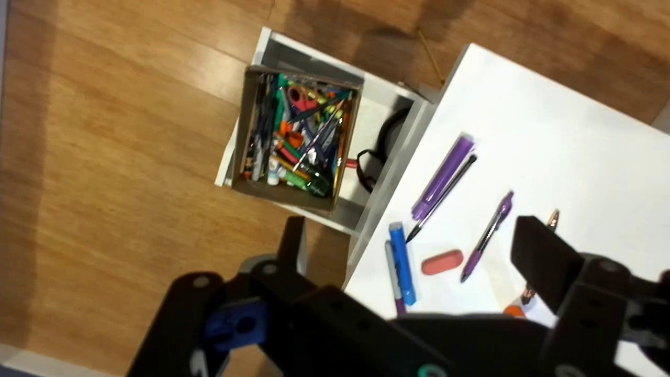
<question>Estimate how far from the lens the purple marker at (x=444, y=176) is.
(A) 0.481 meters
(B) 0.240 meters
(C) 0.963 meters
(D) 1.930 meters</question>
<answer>A</answer>
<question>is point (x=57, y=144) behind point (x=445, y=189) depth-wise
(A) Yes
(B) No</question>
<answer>A</answer>
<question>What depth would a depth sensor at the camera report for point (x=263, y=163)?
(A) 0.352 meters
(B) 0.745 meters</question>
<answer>B</answer>
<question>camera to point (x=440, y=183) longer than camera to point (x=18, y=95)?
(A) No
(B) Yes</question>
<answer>A</answer>
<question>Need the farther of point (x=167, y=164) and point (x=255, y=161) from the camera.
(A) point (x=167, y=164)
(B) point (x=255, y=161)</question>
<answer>A</answer>
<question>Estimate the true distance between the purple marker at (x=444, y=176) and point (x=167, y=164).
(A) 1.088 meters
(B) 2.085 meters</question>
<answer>A</answer>
